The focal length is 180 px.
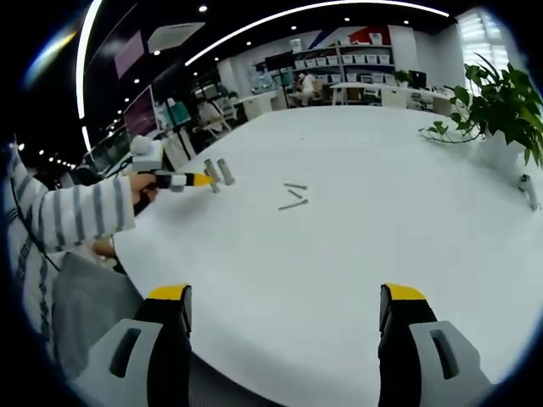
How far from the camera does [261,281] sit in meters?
0.22

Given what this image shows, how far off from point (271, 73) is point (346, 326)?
193.89 inches

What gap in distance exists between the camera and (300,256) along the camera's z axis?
0.23m

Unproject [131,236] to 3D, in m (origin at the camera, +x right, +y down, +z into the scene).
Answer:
(-0.412, 0.081, 0.370)

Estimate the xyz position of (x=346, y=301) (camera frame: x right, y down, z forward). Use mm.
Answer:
(73, 103, 169)

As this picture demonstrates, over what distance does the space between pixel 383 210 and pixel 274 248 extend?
0.592 feet

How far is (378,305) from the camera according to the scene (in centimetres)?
15.3

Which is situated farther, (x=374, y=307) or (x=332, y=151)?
(x=332, y=151)

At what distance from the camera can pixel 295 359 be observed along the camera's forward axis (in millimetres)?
132

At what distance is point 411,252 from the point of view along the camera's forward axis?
0.18m

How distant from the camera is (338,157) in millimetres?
410

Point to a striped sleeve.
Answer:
(77, 217)

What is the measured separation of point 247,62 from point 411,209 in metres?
6.34

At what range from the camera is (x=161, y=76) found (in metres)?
1.27

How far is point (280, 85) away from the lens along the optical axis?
11.485ft

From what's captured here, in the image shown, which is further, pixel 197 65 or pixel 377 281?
pixel 197 65

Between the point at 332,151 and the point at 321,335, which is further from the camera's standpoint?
the point at 332,151

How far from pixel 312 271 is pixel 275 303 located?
0.06 meters
